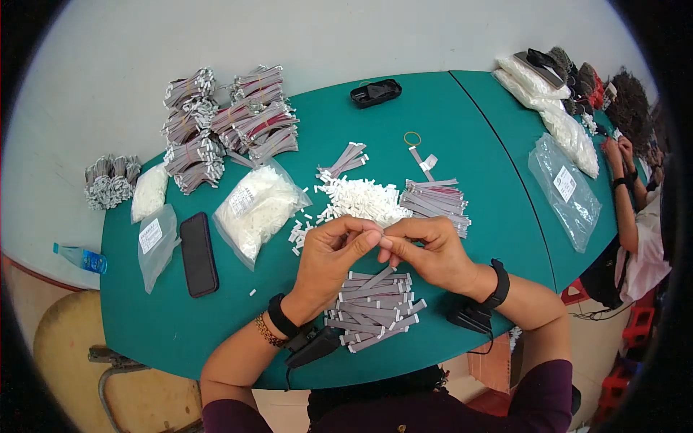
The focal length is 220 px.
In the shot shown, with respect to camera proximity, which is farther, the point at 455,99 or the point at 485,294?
the point at 455,99

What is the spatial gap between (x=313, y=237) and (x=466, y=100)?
1.554 feet

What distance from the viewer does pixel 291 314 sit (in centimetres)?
22.6

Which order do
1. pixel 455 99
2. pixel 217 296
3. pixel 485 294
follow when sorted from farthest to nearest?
pixel 455 99, pixel 217 296, pixel 485 294

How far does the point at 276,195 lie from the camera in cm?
36.1

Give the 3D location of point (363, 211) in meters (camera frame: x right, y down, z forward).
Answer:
(0.039, 0.001, 0.342)

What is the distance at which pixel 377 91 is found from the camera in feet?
1.395

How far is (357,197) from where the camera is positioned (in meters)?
0.346

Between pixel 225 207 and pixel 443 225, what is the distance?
33.2 centimetres

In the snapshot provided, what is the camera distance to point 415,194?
338 millimetres

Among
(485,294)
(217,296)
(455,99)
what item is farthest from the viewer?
(455,99)

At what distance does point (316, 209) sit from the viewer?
363 mm

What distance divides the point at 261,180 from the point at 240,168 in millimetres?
107

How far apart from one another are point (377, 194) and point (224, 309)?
31.5 cm

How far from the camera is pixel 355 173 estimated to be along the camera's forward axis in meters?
0.375

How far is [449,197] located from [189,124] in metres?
0.486

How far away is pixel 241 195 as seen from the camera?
35.1 cm

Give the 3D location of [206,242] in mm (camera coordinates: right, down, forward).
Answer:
(-247, 60, 359)

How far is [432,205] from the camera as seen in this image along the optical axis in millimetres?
330

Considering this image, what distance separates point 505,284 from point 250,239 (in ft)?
1.181

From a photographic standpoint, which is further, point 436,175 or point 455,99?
point 455,99

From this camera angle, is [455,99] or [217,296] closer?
[217,296]

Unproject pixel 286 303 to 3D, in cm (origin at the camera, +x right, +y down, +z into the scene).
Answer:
(-5.9, 10.6, 23.4)
